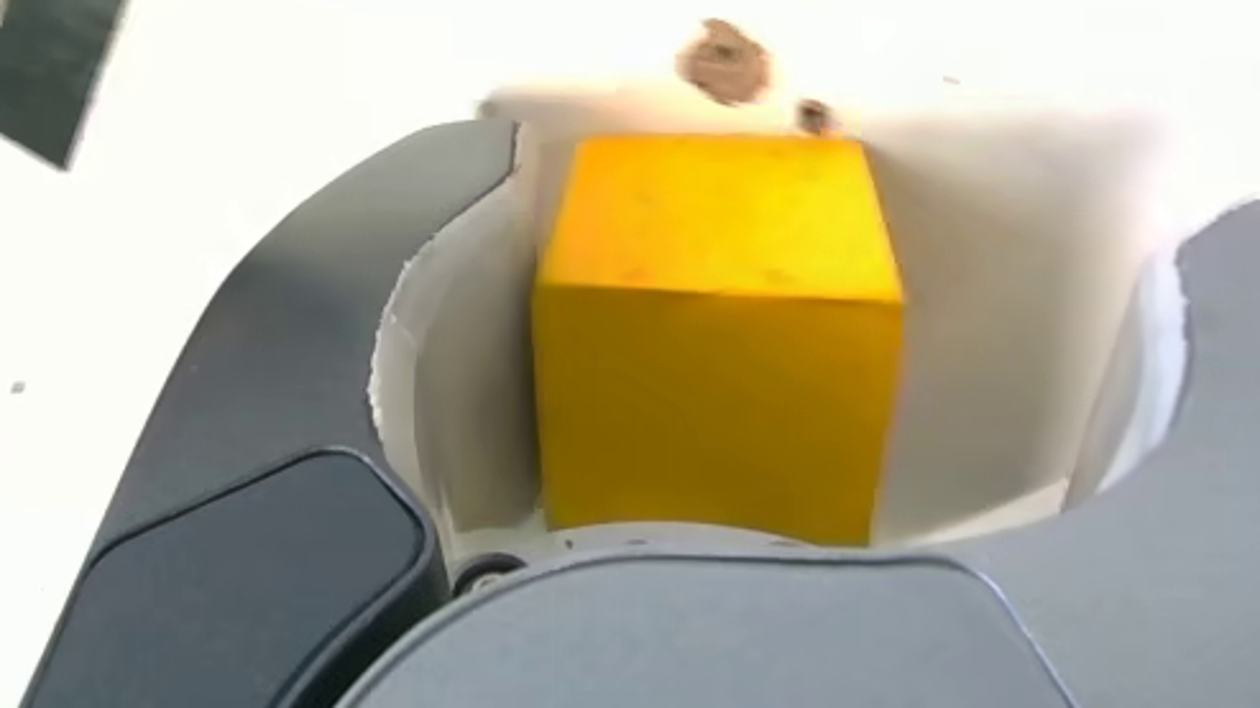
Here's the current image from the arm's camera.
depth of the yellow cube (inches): 4.2
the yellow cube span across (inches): 1.5
